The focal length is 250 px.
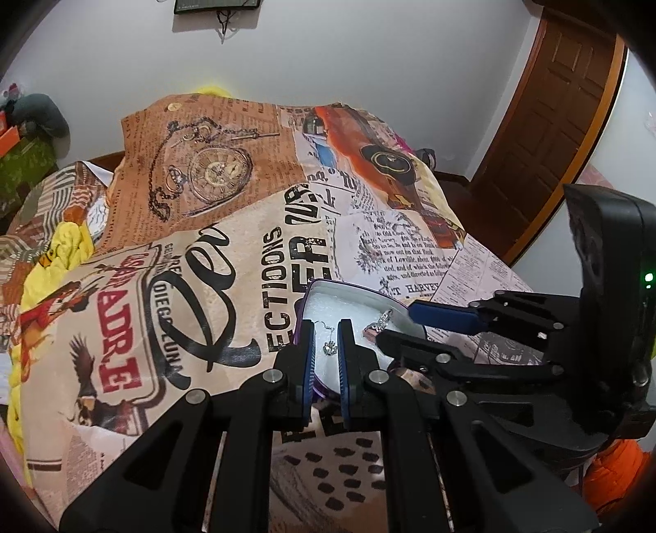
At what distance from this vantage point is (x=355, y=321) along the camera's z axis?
18.9 cm

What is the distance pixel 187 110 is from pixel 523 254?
4.780 feet

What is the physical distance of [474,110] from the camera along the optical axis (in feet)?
4.65

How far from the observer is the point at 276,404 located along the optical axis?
0.07 meters

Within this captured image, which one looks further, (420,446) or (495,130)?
(495,130)

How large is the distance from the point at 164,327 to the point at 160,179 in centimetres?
33.4

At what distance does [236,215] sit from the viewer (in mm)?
293

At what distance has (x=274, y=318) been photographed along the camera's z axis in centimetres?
20.3

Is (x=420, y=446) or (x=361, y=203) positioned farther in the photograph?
(x=361, y=203)

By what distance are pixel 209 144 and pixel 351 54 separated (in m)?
1.10

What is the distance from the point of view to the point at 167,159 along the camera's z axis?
14.59 inches

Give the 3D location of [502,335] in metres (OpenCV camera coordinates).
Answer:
(0.113, 0.046, 0.130)

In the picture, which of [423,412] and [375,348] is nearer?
[423,412]

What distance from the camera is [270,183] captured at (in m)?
0.41

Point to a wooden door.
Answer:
[554,123]

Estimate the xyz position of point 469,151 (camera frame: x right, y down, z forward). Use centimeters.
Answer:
(119.9, -95.6, 175.9)

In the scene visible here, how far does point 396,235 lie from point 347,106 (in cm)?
57.4

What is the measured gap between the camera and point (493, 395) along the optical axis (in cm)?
7.9
